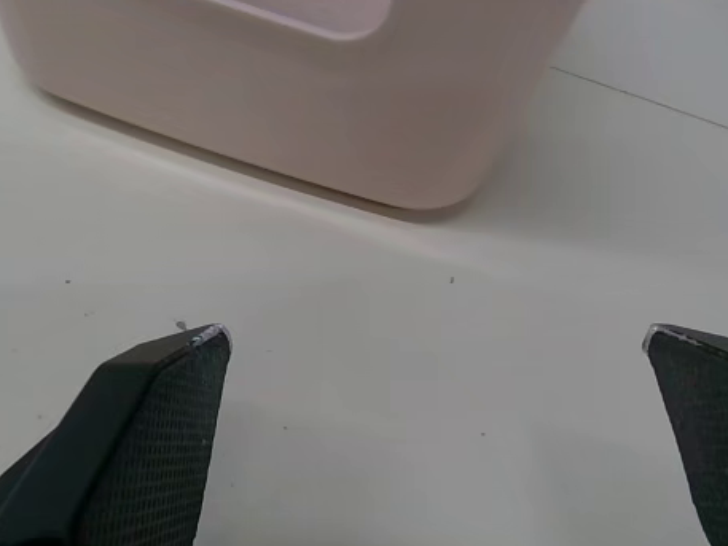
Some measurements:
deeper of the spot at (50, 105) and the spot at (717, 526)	the spot at (50, 105)
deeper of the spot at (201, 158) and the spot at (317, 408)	the spot at (201, 158)
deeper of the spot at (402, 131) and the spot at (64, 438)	the spot at (402, 131)
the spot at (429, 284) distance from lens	18.4 centimetres
